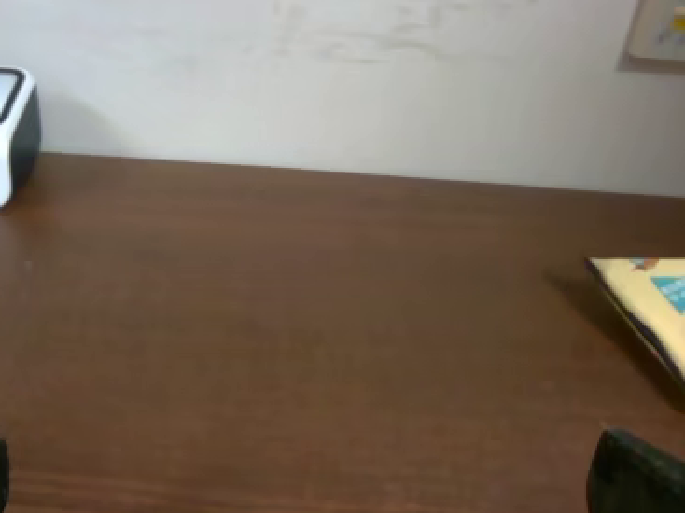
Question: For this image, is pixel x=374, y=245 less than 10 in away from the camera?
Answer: no

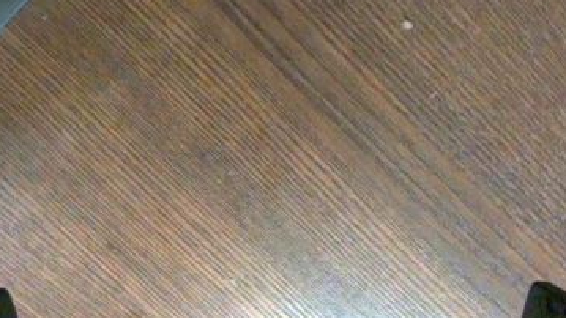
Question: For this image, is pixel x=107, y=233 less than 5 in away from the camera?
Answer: no

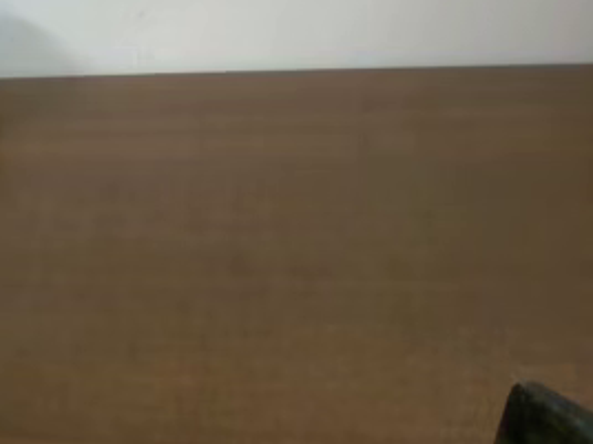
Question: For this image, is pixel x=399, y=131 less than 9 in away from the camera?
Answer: no

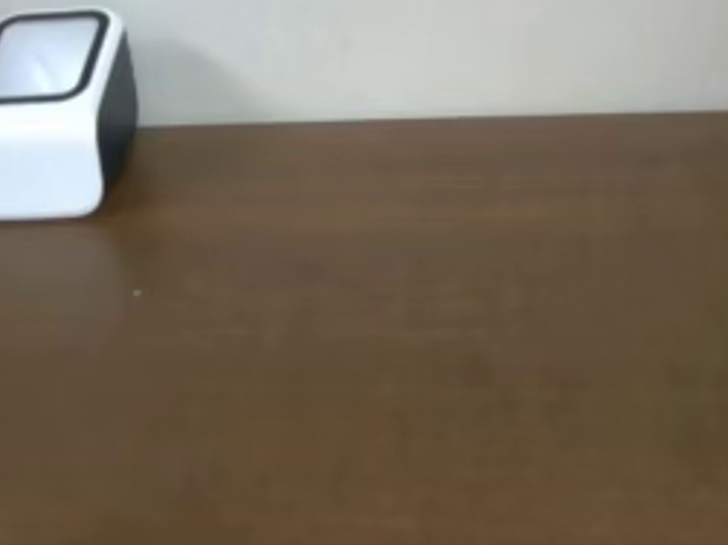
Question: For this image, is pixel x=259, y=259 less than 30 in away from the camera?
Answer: yes

